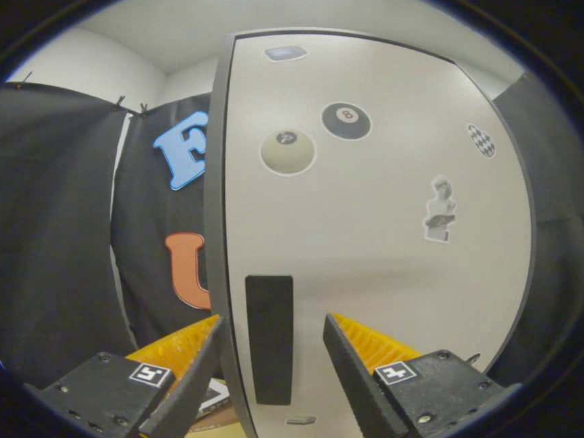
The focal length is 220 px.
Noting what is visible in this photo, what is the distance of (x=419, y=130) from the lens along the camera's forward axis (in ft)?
0.58

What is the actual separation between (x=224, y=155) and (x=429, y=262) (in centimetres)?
21.4

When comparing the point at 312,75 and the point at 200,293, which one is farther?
the point at 200,293

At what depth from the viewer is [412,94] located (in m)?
0.18

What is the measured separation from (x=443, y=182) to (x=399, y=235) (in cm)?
7.8

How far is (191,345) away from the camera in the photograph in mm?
90

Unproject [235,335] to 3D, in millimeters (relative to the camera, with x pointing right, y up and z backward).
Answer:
(-48, -117, -167)

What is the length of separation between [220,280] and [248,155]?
0.13m

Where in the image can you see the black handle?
(270, 339)

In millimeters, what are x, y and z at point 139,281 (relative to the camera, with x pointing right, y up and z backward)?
(-558, -255, -648)

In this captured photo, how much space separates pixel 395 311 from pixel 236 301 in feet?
0.46

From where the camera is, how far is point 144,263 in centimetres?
66.2

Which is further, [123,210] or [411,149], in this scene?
[123,210]

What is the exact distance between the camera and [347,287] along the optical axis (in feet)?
0.55

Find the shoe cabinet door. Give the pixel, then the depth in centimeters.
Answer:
[371, 257], 17.0 centimeters

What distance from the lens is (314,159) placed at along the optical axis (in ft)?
0.59

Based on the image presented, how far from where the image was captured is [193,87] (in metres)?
1.23

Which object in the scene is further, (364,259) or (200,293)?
(200,293)

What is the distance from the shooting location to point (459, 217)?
168 millimetres
